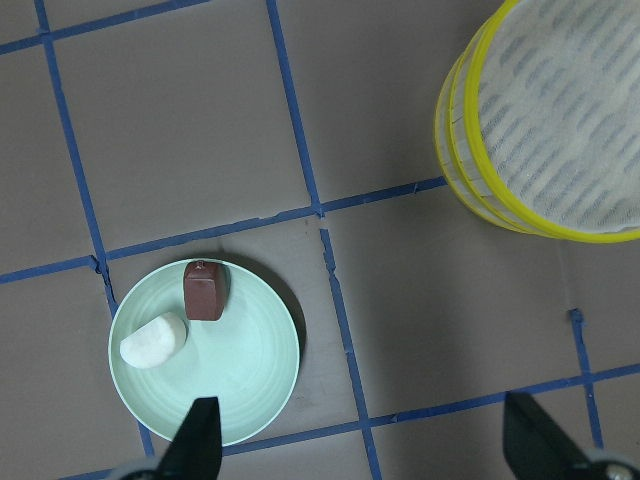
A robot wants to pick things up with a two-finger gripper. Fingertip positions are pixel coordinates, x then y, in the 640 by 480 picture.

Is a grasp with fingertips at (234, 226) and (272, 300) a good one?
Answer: No

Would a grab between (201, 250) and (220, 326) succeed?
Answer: Yes

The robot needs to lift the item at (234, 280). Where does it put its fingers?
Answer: [[229, 327], [251, 258]]

